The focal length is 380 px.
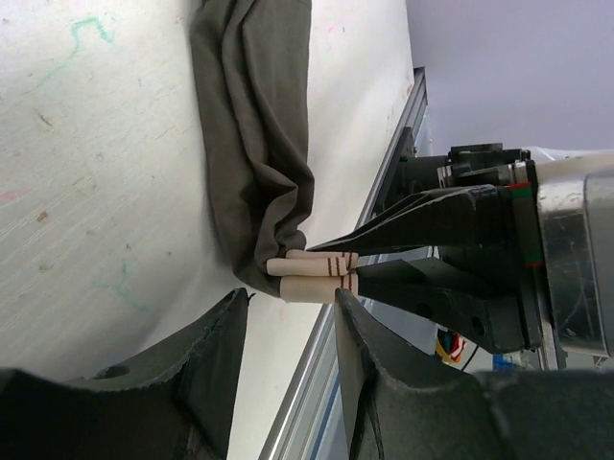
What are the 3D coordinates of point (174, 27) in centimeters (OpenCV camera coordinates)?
(-5.9, -8.8, 15.8)

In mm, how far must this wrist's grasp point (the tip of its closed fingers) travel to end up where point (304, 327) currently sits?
137

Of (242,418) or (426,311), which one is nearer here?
(426,311)

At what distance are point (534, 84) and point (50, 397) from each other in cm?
77.8

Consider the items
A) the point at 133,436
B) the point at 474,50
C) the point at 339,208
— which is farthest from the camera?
the point at 474,50

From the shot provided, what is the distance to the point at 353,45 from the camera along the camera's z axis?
35.9 centimetres

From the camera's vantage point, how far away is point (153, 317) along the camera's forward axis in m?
0.151

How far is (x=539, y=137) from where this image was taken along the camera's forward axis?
692mm

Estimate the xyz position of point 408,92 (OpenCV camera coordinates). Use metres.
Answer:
(0.152, -0.226, 0.597)

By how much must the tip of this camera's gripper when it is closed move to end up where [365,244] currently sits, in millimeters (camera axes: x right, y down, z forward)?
(33, -19, 31)

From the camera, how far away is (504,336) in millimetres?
140

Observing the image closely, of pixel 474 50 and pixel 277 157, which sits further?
pixel 474 50

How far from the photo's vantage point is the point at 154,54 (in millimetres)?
149

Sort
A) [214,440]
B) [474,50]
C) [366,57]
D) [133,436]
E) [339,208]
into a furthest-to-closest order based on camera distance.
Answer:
[474,50]
[366,57]
[339,208]
[214,440]
[133,436]

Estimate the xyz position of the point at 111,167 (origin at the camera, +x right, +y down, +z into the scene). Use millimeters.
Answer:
(-73, -24, 134)

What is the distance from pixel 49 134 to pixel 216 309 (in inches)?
2.94

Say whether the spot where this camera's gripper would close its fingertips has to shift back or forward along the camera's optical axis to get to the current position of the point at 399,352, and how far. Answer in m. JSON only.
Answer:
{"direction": "back", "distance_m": 0.062}

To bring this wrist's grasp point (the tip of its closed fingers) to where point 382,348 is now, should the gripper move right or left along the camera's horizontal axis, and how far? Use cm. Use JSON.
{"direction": "right", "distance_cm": 2.4}

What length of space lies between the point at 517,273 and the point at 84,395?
0.455 feet

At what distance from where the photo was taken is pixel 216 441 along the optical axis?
92mm

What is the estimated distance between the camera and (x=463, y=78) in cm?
67.1

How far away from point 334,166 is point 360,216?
0.274 feet

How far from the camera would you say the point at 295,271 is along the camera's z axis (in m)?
0.177

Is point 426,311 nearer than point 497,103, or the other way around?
point 426,311

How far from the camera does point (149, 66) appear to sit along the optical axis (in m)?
0.147

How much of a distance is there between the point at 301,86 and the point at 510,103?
0.586 metres

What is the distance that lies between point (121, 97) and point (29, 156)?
0.041 m
